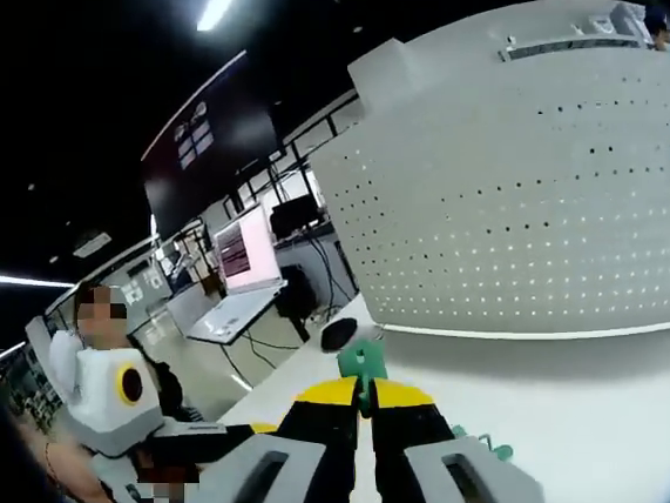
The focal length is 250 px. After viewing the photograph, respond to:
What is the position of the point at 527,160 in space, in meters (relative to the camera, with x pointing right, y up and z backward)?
(0.207, 0.105, -0.199)

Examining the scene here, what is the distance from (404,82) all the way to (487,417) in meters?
3.017

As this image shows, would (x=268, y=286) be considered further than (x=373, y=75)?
No

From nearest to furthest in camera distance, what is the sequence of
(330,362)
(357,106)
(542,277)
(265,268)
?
(542,277)
(330,362)
(265,268)
(357,106)

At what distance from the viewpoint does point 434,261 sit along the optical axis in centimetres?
34.5

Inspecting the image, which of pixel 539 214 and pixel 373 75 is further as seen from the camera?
pixel 373 75

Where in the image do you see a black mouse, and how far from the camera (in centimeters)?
(339, 330), 53.5 centimeters

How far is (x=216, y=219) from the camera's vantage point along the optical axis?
190.54 inches

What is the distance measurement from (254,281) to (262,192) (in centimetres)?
560.4

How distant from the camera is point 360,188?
0.384 m

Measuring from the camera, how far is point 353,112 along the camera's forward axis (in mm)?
3578

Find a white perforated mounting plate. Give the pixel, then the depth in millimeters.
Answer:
[535,185], 203 millimeters

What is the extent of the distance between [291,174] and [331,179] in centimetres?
489.9

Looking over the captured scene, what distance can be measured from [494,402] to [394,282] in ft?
0.843

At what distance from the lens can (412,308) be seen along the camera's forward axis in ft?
1.362

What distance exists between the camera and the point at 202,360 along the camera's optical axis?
8.721 ft

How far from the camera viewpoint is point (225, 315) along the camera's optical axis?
664 mm

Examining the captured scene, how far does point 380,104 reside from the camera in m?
2.547

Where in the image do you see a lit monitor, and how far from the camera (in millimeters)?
(248, 255), 761 millimeters

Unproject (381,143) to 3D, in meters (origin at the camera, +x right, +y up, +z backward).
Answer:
(0.063, 0.152, -0.322)

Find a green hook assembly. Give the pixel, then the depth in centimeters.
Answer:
(359,359), 12.1 centimeters
